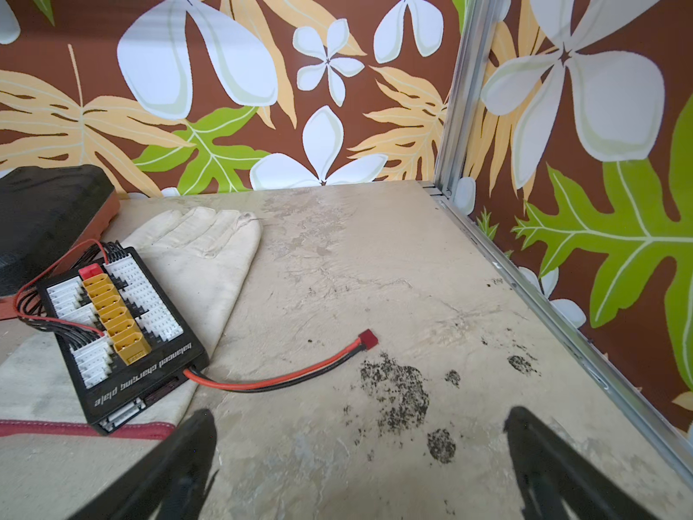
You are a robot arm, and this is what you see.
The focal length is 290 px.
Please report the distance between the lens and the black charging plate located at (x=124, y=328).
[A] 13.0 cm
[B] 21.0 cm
[B]
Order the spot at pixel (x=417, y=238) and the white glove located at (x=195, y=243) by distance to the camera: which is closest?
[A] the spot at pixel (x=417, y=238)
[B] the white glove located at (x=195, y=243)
[B]
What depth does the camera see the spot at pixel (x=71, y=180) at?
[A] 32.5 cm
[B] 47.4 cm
[A]
